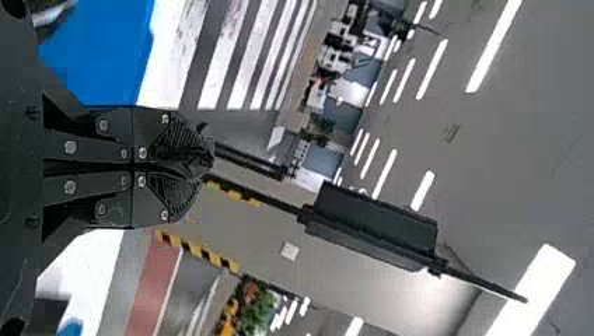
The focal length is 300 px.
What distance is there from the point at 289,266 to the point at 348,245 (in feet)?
2.88

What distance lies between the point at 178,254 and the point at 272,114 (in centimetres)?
311.1

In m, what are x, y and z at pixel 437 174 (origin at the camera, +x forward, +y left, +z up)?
(3.890, -1.801, -0.102)

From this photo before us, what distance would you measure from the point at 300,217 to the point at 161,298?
259.7 cm

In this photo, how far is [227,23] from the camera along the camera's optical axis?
2402mm

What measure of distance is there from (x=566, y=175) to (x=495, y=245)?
28.45 inches

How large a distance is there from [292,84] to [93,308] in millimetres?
6271

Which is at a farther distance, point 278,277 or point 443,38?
point 443,38

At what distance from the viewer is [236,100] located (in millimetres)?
3325

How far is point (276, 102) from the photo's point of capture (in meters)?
5.56

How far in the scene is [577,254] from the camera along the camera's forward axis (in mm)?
1704

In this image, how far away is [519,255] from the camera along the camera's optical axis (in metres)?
2.10

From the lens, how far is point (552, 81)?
244.6 centimetres

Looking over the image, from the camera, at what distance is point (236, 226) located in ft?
7.96

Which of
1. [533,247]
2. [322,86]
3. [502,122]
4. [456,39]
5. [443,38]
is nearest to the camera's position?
[533,247]

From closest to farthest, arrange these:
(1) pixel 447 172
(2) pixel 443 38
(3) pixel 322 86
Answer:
1. (1) pixel 447 172
2. (2) pixel 443 38
3. (3) pixel 322 86

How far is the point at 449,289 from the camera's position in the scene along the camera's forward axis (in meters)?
2.33

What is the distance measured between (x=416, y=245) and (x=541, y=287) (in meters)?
0.92

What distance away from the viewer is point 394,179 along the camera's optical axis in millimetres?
5613

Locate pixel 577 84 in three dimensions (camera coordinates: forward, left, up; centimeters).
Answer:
(217.4, -202.3, 59.2)

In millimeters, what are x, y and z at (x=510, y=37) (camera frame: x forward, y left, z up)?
(3352, -2375, 1446)

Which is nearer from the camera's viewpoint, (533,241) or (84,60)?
(84,60)

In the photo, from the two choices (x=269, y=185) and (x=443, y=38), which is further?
(x=443, y=38)
